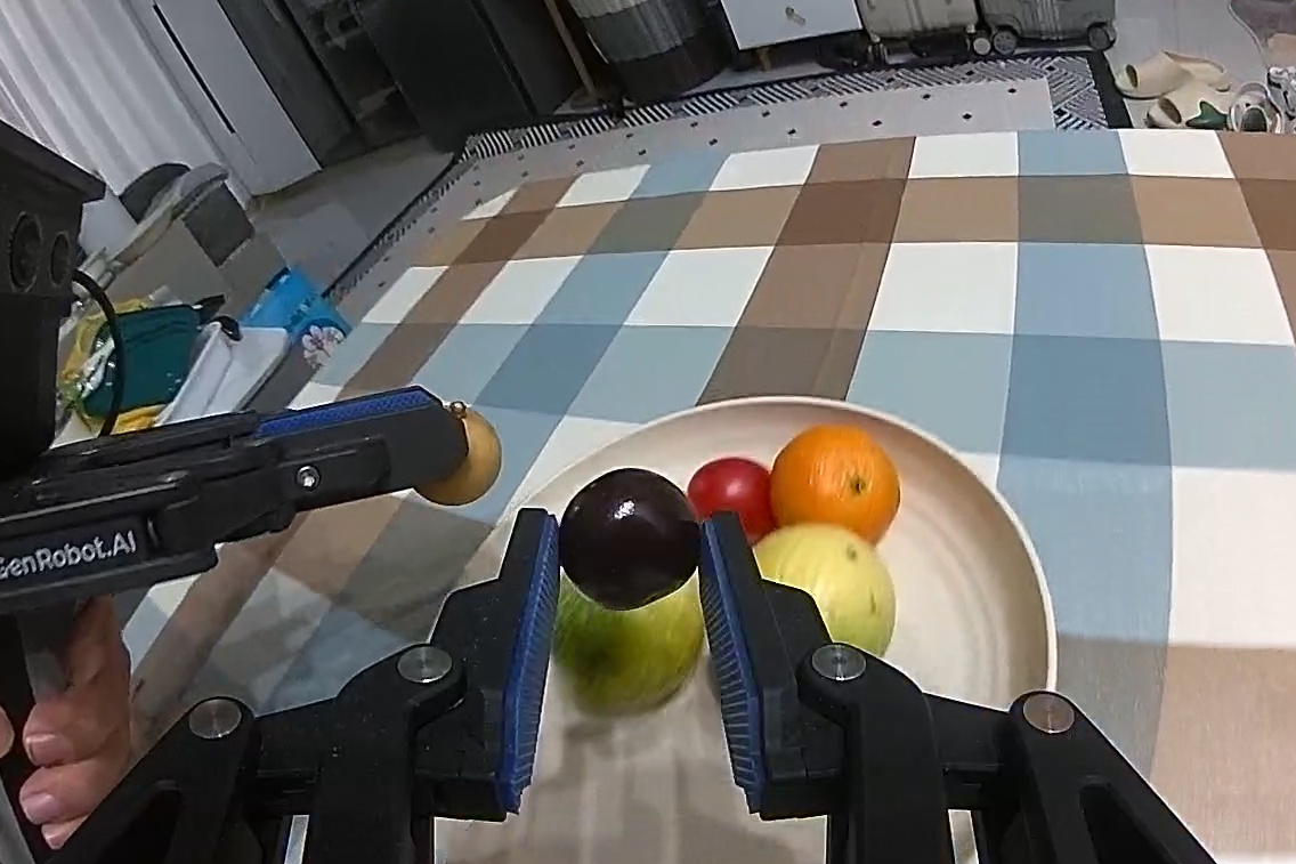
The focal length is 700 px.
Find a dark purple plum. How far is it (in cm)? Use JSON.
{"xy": [631, 537], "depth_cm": 11.5}
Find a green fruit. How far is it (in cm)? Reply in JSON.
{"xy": [629, 651], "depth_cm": 18.0}
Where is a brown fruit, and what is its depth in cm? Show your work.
Pixel: (469, 468)
Edge pixels: (445, 506), (485, 417)
Size in the image = sqrt((485 - 445)**2 + (506 - 417)**2) = 98 px
Physical size ~ 2.6 cm
Depth = focal length * physical size / size in the image = 700 * 2.6 / 98 = 18.6 cm
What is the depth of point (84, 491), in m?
0.102
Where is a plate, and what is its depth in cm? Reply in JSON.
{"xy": [994, 599], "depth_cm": 17.5}
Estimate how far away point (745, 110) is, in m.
1.625
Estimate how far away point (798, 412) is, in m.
0.242
